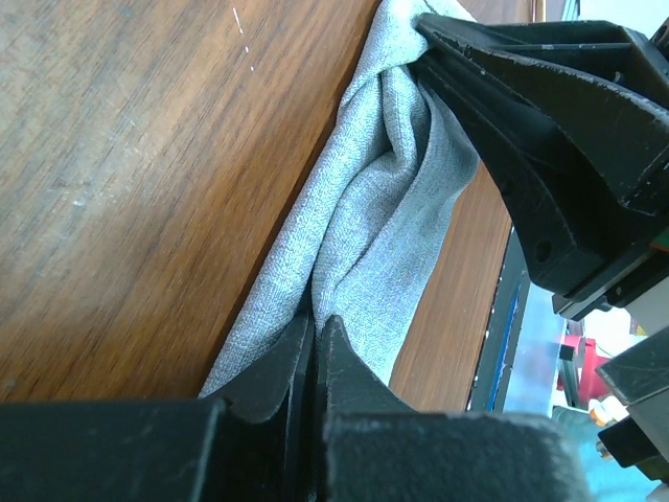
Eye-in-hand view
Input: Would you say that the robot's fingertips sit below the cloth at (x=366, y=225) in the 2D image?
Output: yes
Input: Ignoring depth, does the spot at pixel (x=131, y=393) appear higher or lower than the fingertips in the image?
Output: lower
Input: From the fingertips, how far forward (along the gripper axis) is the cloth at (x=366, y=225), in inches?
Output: 1.1 in
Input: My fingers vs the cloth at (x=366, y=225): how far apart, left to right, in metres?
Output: right 0.018 m
